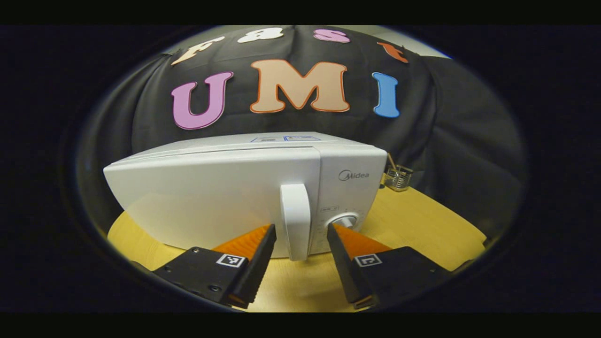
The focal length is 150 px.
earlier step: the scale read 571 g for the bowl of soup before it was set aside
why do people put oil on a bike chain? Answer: it cuts down friction and helps keep the chain from wearing out or rusting.
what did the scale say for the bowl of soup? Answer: 571 g
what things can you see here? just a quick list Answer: microwave, gripper fingers, colorful letters, dark cloth, table
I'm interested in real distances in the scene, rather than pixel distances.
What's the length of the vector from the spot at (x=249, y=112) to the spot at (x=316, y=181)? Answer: 45.6 cm
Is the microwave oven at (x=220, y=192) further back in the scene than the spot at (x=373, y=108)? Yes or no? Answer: No
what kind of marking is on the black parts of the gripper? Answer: each side has a small square black and white tag on it.
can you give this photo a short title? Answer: gripper reaching for a white appliance
